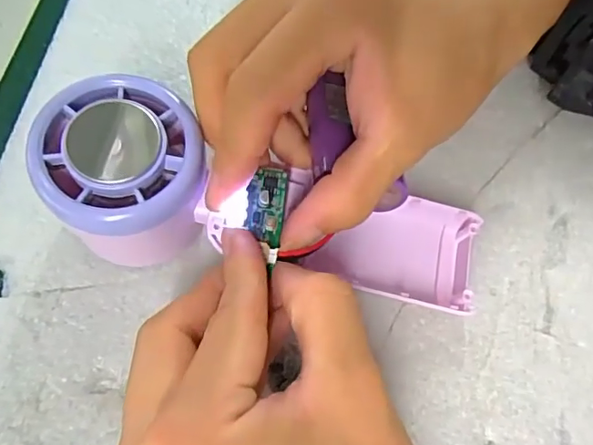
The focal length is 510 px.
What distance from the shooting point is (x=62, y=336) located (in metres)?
0.196

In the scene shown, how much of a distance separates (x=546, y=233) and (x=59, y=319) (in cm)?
20.2

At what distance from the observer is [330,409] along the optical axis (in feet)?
0.423

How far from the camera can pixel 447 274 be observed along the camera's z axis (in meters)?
0.212

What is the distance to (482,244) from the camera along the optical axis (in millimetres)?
220

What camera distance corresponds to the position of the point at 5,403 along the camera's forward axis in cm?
18.7

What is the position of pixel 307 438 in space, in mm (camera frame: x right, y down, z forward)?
(3, 52, 123)

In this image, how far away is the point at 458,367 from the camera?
201 mm

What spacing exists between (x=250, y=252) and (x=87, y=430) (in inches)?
3.65

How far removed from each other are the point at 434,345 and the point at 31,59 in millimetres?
231

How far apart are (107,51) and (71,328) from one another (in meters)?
0.132

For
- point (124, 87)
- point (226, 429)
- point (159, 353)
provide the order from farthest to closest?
point (124, 87), point (159, 353), point (226, 429)

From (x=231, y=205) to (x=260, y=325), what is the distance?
0.042 meters

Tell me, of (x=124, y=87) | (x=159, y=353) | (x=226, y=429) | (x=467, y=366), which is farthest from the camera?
(x=467, y=366)

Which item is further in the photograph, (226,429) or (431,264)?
(431,264)

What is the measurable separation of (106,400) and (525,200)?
19.1cm

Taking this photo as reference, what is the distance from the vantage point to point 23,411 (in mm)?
187

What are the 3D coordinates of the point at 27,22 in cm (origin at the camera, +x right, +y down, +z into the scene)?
(-13.8, -10.2, 26.4)

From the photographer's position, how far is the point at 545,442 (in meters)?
0.190

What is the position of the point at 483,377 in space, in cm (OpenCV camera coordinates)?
(7.2, 6.0, 19.9)

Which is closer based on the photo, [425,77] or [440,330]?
[425,77]

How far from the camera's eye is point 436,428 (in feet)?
0.628
